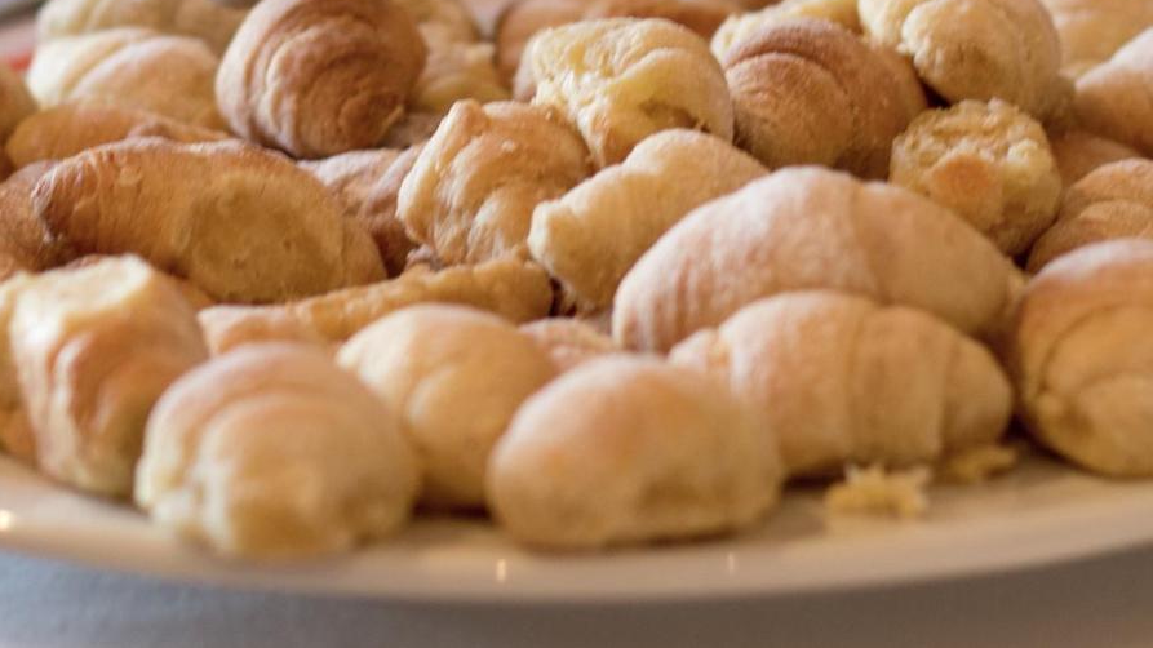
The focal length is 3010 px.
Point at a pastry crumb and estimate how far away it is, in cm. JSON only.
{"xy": [879, 491], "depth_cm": 45.5}
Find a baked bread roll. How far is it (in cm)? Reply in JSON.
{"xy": [811, 257], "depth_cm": 47.5}
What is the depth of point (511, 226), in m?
0.515
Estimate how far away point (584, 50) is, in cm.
54.7
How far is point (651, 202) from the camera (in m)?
0.501
